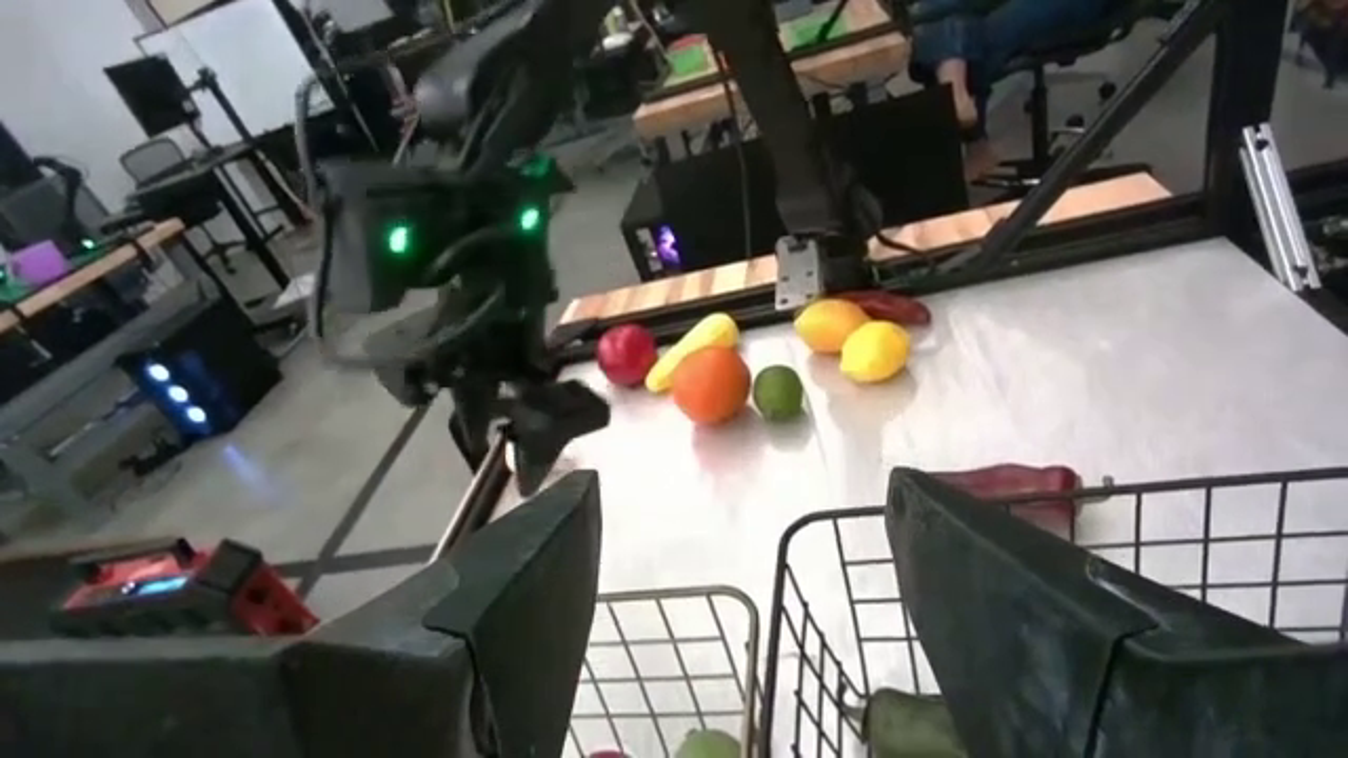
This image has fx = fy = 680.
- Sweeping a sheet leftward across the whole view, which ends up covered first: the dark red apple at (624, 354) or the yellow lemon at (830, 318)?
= the yellow lemon
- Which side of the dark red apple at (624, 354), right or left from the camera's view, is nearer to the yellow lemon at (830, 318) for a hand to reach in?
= right
